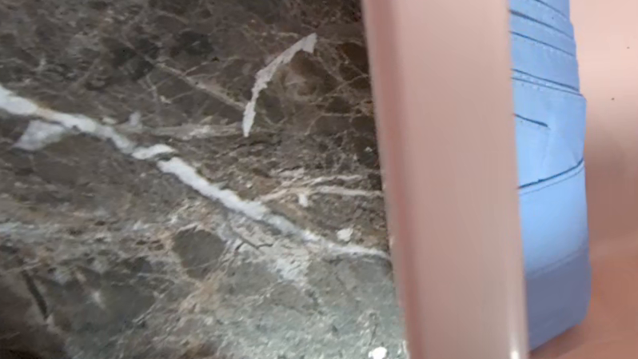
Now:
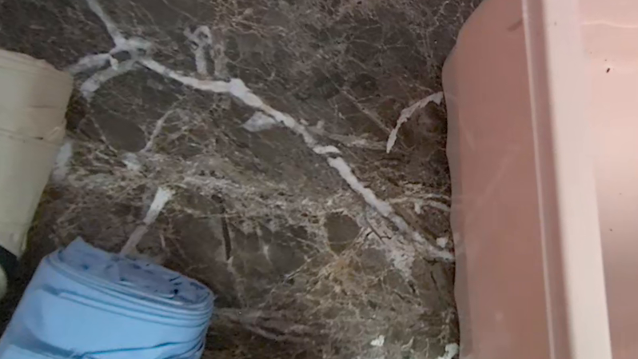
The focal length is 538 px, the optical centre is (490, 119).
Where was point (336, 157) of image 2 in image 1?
[170, 159]
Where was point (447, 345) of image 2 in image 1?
[370, 351]
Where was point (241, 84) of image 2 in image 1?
out of view
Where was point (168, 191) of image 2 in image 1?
out of view
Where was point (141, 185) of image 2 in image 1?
out of view
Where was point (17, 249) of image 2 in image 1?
out of view
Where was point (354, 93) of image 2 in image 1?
[178, 63]
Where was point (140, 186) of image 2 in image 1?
out of view
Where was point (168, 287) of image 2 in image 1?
out of view
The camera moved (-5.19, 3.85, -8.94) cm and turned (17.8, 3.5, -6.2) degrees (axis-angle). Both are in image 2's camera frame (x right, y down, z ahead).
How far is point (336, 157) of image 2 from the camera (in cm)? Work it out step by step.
In image 1: (170, 159)
Lens distortion: small
Corrected for the turn = (170, 159) rotated by (-17.8, -3.5, 6.2) degrees = (88, 300)
Disparity in x = 88 - 336 = -248 px
Pixels from centre = 88 - 490 = -402 px
Depth = (focal length · move right - pixels from centre · move ahead) / disparity = (538 · (-5.19) - (-402) · (-8.94)) / (-248) = (-2792.22 - 3593.88) / (-248) = -6386.1 / (-248) = 25.8 cm
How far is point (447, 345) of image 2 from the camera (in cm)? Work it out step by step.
In image 1: (370, 351)
Lens distortion: small, but non-square pixels can throw off triangulation
Depth by eye ≈ 26.7 cm
